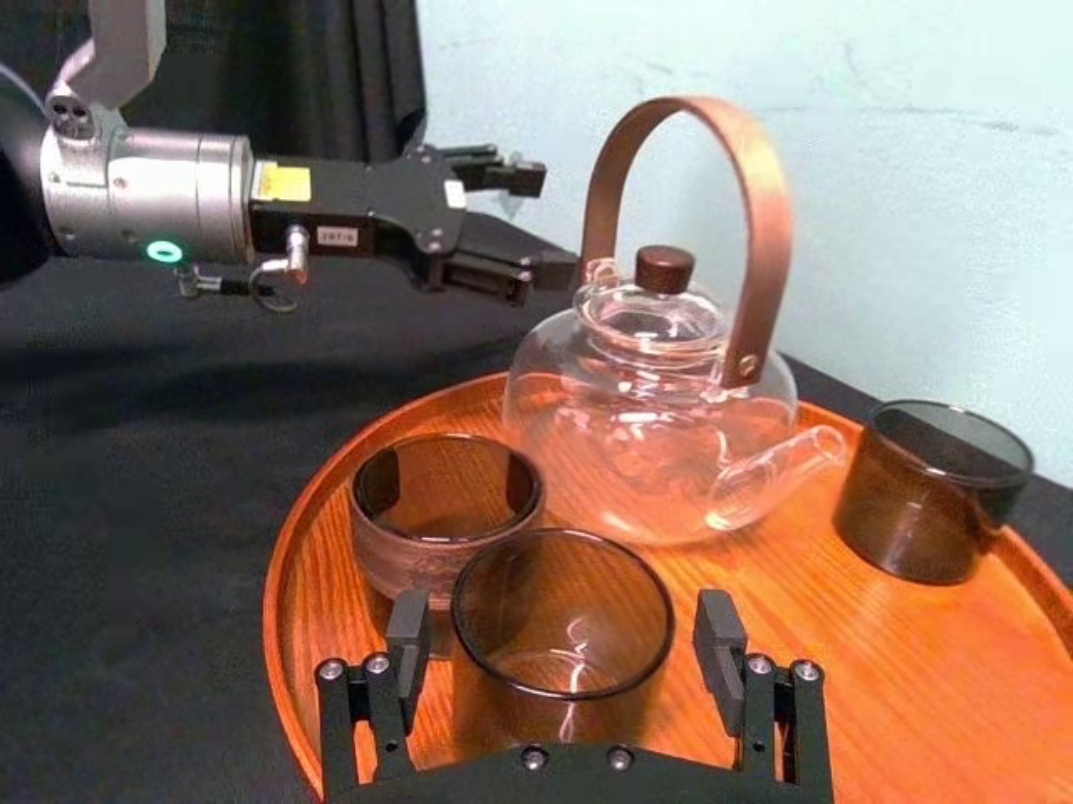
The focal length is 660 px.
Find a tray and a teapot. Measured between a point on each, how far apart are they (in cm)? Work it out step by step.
Tray: pixel (948, 687), depth ≈ 24.8 cm
Teapot: pixel (649, 401), depth ≈ 27.9 cm
Gap in the image plane ≈ 15.4 cm
Depth gap = 27.9 − 24.8 = 3.1 cm
Total distance = √(gap in the image plane² + depth gap²) = √(15.4² + 3.1²) = 15.7 cm
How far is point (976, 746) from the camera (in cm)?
22.7
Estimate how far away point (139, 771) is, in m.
0.21
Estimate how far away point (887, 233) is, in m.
0.44
